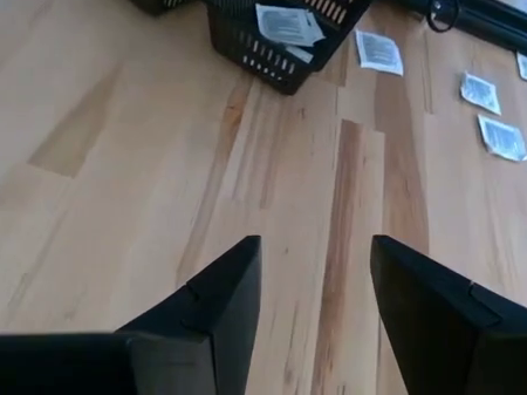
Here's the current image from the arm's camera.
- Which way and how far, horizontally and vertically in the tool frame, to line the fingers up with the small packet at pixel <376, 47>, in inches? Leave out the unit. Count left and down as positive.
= [-3.5, -2.0]
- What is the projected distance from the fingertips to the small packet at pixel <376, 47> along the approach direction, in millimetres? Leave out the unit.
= 348
